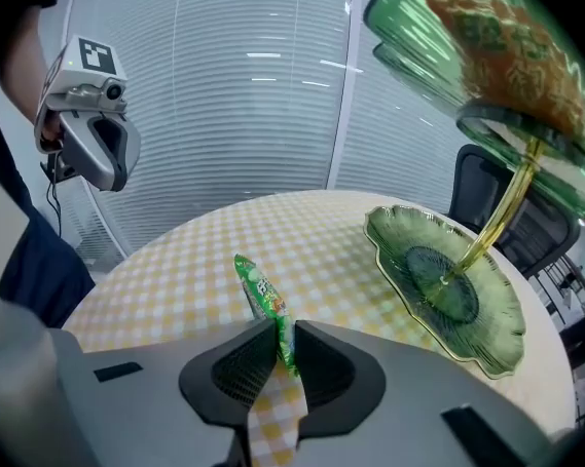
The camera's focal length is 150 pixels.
Straight-line distance, the tabletop located at 182,256 to the green packet located at 261,294? A rough figure will do. Tell me briefly.
They're about 0.12 m apart.

How far does the camera sit from the point at 207,196? A rough figure will do. Tell me briefly.
The point at 207,196 sits about 0.55 m away.

Distance from camera: which is greater, the tabletop located at 182,256 or the green packet located at 261,294? Tell me briefly.
That would be the tabletop.

Distance of the point at 357,353 from the lens? A rough figure will do. Tell me briefly.
Somewhere near 0.06 m.

Tell me the distance from the camera to the point at 203,116. A rough figure will do. Tell me briefly.
Maybe 0.39 m.

the depth at the point at 315,251? A rough figure will do. Tell me briefly.
Its depth is about 0.19 m.

From where the camera is, is the point at 386,266 the more distant one compared to the point at 305,253?
no

For this image, is the point at 292,256 less than 0.08 m away from the camera?
no

